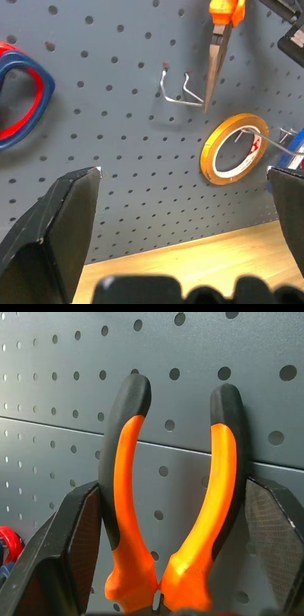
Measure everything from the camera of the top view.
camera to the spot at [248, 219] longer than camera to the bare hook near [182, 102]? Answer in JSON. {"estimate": true}
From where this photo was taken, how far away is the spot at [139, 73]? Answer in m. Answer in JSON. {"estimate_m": 0.220}
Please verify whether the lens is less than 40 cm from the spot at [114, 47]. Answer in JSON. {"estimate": true}
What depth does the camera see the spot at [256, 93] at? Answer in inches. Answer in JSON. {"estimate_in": 11.4}
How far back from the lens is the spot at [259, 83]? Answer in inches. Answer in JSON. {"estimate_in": 11.1}
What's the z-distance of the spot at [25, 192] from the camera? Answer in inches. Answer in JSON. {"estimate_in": 9.4}
